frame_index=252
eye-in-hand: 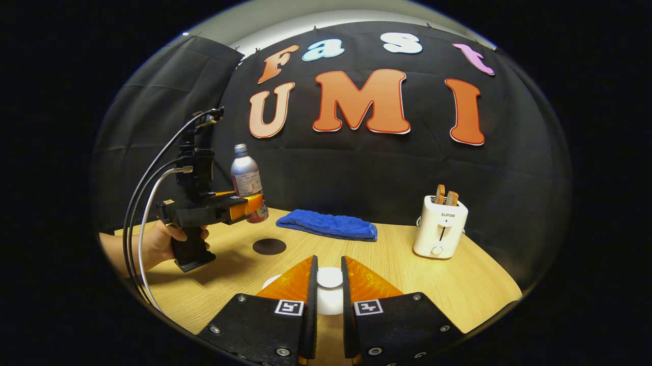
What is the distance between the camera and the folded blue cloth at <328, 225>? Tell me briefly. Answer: Roughly 56.8cm from the viewpoint.
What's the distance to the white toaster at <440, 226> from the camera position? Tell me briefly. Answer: Approximately 32.0cm.
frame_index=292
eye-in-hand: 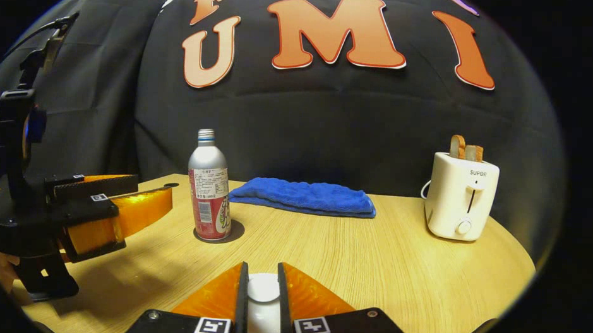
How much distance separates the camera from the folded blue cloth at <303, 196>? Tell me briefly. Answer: Roughly 49.4cm from the viewpoint.
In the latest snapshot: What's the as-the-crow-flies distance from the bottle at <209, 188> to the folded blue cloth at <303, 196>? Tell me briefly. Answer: About 26.1cm, straight-line.
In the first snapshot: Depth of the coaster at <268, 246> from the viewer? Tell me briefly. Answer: Somewhere near 42.9cm.
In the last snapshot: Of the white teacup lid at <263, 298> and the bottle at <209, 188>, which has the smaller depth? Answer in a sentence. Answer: The closer one is the white teacup lid.
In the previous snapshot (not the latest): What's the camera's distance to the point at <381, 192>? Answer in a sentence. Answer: I'd say 59.7cm.
